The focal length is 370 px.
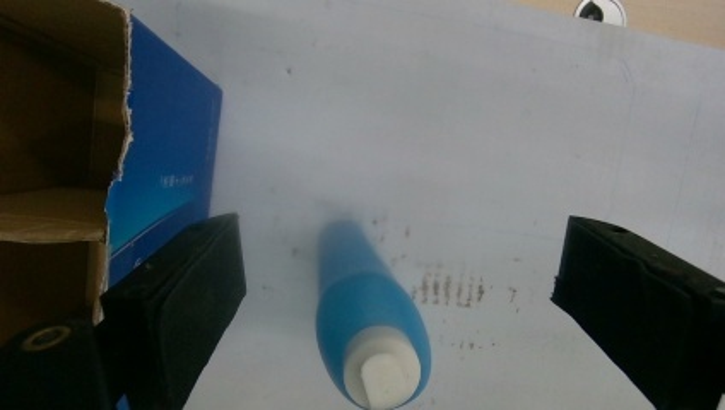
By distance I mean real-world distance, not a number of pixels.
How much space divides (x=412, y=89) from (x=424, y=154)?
0.058 m

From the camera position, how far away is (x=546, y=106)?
34.3 cm

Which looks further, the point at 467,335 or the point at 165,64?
the point at 467,335

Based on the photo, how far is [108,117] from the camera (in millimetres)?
296

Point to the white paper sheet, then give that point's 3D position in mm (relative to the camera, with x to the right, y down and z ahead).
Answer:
(477,135), at (105, -64, 339)

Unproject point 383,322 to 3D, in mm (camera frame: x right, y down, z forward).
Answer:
(9, 52, 164)

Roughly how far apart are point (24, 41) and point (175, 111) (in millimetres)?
100

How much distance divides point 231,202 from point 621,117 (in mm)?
372

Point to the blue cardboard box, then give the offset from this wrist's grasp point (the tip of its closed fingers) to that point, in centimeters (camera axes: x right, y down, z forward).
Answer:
[161, 171], offset (-12.1, -2.6, 9.1)

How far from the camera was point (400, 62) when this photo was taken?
0.323 metres

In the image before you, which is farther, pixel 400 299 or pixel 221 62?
pixel 221 62

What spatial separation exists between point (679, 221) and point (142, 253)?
1.547 feet

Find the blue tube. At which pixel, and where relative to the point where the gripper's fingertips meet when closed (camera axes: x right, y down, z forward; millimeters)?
[363, 308], offset (-9, 40, 57)

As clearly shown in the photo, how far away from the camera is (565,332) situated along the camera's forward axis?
1.223 ft

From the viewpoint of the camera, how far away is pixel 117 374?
0.062m

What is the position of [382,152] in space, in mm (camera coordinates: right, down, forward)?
(17, -47, 331)

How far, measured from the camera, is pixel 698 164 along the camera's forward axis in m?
0.367

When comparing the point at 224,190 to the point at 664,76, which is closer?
the point at 224,190

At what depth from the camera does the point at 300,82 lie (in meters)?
0.316

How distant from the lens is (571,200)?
357 millimetres
